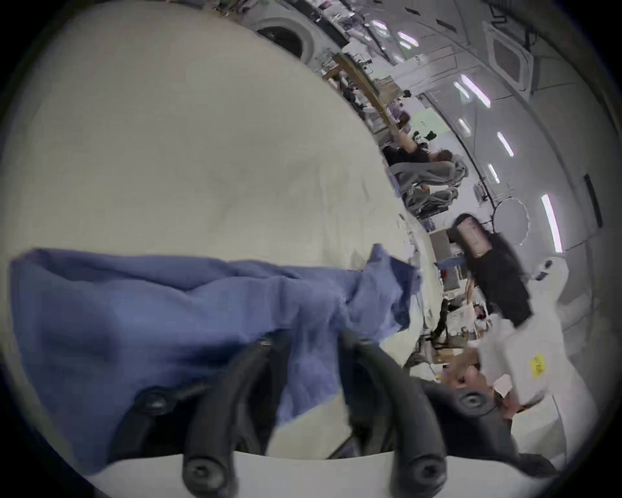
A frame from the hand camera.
The surface at x=248, y=161 or the surface at x=303, y=190: which one is nearer the camera? Tell me briefly.
The surface at x=248, y=161 is closer.
What depth would a depth sensor at the camera report for the surface at x=208, y=142? Tell me briefly.
About 13 centimeters from the camera.
how far away is the surface at x=404, y=177 from the camera in this shot
Tell me briefly.
I'd say 132 centimeters.
what is distance between the surface at x=303, y=190 and the surface at x=161, y=266
Tell me briefly.
roughly 18 centimeters
From the camera's point of view, is the surface at x=280, y=192 more than 30 centimeters away? (yes/no)
No
For my depth test, please say which of the surface at x=161, y=266 and the surface at x=432, y=235 is the farther object. Tell me briefly.
The surface at x=432, y=235, by depth.
Please compute the straight-line distance between the surface at x=280, y=192 and the surface at x=404, y=177. Tell me briefly.
roughly 148 centimeters
